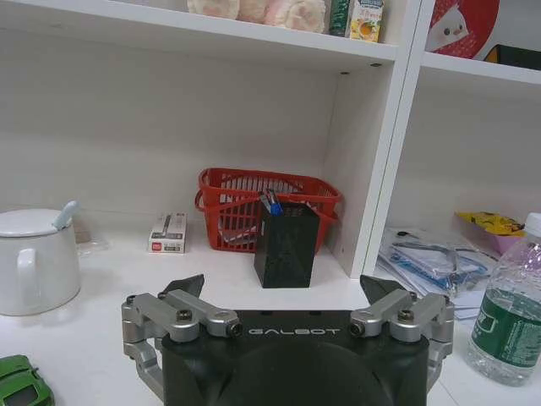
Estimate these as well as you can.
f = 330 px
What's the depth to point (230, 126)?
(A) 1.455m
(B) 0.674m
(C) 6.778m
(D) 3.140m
B
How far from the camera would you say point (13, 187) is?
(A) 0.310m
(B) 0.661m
B
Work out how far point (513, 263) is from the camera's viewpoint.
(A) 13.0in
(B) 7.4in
A
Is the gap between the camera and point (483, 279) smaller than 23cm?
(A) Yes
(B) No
B
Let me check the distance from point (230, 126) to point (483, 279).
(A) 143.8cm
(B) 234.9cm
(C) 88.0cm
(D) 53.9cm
D
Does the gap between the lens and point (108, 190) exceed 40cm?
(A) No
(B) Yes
B
